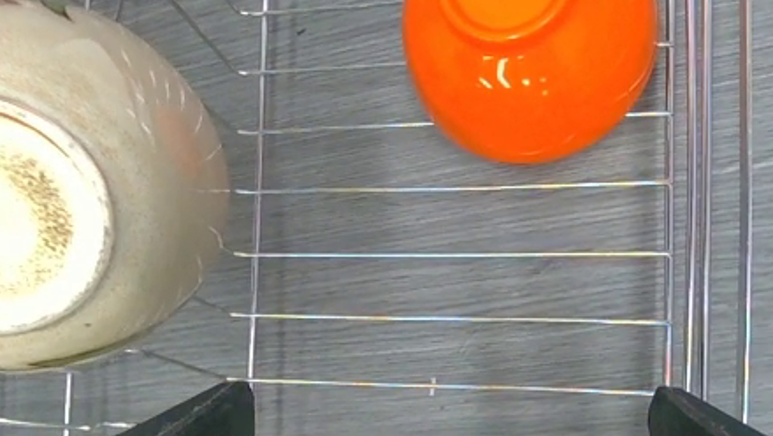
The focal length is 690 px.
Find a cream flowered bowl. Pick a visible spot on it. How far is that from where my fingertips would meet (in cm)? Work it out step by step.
Where the fingertips would meet: at (448, 406), depth ≈ 14.9 cm
Cream flowered bowl: at (62, 173), depth ≈ 16.7 cm
Ahead = object depth − fingertip depth = 16.7 − 14.9 = 1.8 cm
Right of the fingertips ≈ -9.5 cm
Down from the fingertips ≈ -5.5 cm
Distance = √(ahead² + right² + down²) = √(1.8² + (-9.5)² + (-5.5)²) = 11.1 cm
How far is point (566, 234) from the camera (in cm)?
32.1
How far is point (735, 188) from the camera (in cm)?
30.5
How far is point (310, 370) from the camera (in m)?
0.35
